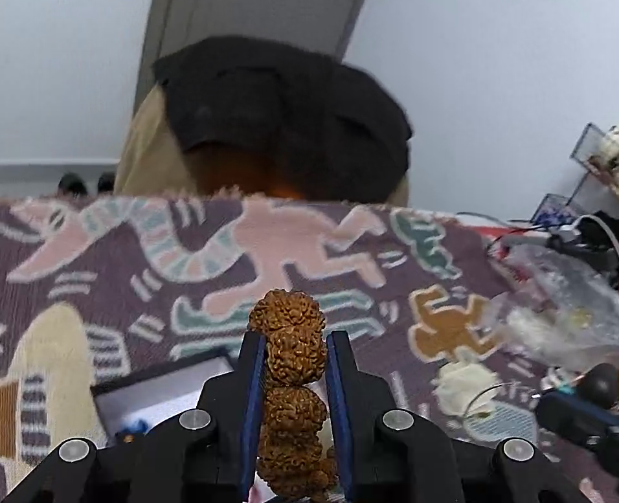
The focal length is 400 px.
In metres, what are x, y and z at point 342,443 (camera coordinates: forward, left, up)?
(0.081, -0.008, -0.043)

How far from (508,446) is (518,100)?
3.823 ft

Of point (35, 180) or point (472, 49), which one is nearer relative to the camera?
point (472, 49)

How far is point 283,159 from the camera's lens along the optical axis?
683mm

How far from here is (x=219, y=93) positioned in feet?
1.88

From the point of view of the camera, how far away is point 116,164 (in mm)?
1618

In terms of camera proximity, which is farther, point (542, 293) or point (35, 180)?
point (35, 180)

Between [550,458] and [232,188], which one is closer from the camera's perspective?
[550,458]

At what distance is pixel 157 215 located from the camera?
0.42 meters

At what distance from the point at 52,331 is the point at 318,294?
0.28m

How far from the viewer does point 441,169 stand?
126.5 centimetres

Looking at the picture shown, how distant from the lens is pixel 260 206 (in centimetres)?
46.4

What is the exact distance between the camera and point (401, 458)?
7.4 centimetres

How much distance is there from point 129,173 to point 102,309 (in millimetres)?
325

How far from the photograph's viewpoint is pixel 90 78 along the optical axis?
1298mm

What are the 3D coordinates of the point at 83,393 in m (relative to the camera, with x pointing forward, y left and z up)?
(0.262, 0.176, -0.113)

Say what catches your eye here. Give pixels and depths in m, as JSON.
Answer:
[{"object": "box", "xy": [159, 391], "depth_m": 0.259}]

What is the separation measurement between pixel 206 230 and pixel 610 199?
2.982 ft
